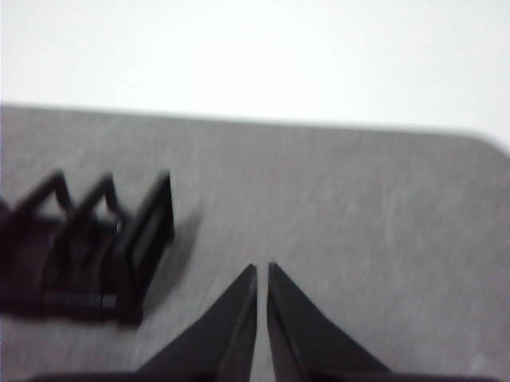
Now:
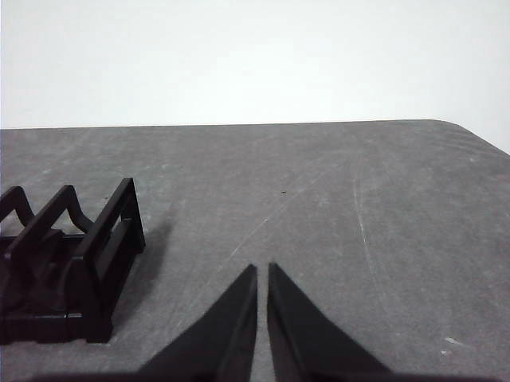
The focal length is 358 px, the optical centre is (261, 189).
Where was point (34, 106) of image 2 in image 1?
[71, 85]
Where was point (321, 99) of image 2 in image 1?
[354, 101]
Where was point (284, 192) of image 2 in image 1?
[312, 194]
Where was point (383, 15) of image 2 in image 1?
[427, 21]
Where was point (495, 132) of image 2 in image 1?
out of view
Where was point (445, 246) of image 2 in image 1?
[475, 264]
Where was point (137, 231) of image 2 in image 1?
[168, 222]
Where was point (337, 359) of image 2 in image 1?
on the gripper
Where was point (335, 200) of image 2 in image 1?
[363, 207]
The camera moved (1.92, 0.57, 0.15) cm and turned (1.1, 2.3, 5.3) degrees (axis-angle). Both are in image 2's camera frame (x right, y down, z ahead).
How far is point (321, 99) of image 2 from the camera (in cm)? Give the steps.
In image 1: (354, 101)
Lens distortion: small
With the camera's turn undone = (354, 101) rotated by (-1.1, -2.3, -5.3) degrees = (330, 102)
Parallax in x = 330 - 321 = 9 px, too small to triangulate
Depth: about 70.6 cm
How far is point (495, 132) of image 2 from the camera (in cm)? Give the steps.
In image 1: out of view, so can't triangulate
Depth: about 75.1 cm
